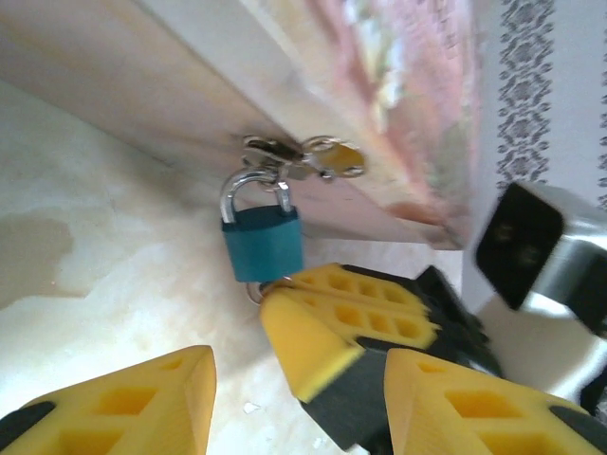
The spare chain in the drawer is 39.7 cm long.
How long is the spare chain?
39.7 cm
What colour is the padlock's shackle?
The shackle is silver.
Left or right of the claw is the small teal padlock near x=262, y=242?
Left
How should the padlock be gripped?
Gently, by the sides of its body.
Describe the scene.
A padlock hangs from a metal hasp on a worn, pale surface. Yellow and black gripper fingers are close to it, with more yellow fingers along the bottom edge. A white cloth or panel with a dark decorative pattern is visible at the right.
